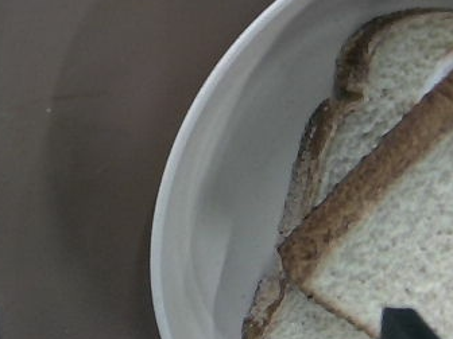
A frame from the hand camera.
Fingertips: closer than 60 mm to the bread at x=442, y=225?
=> nope
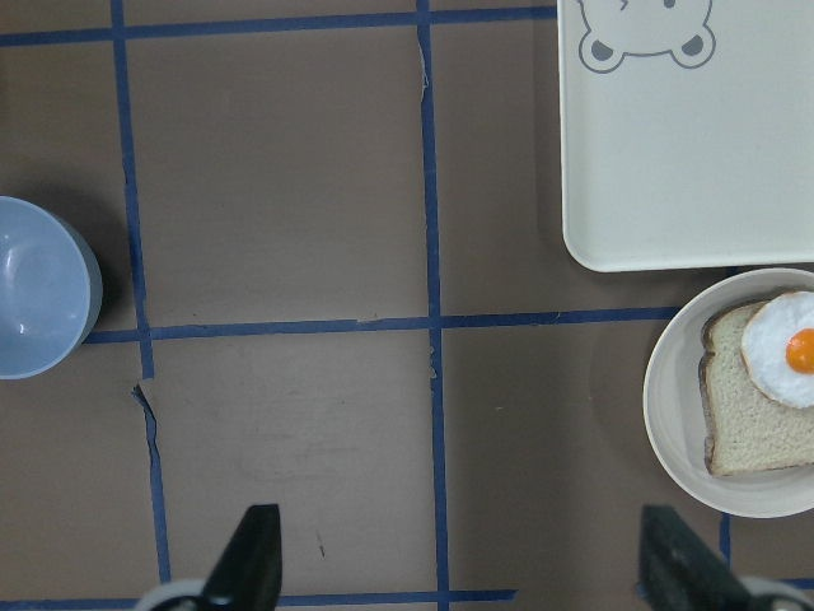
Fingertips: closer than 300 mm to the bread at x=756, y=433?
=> nope
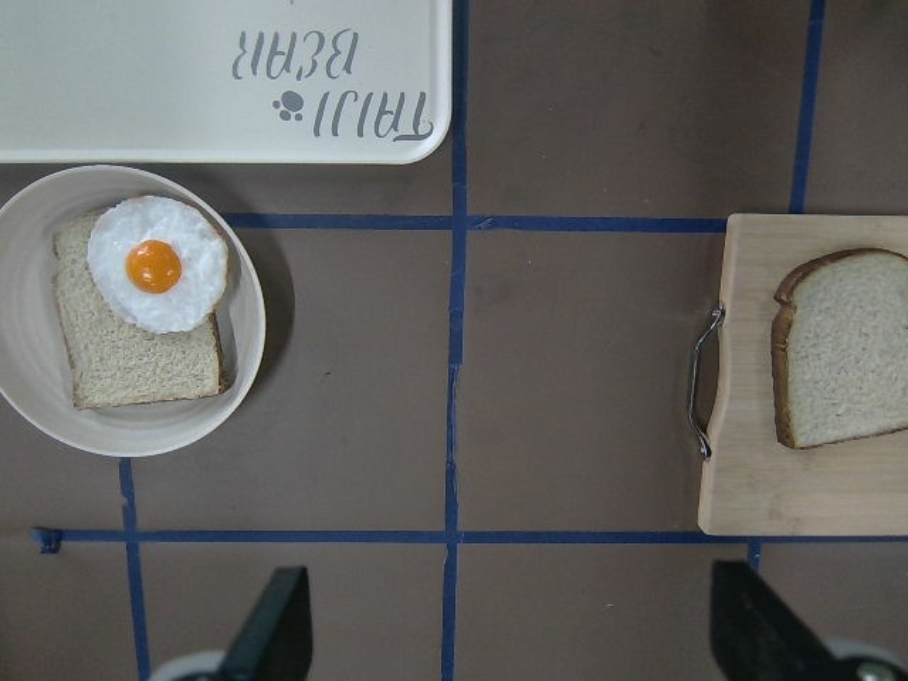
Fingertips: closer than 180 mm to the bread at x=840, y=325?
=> nope
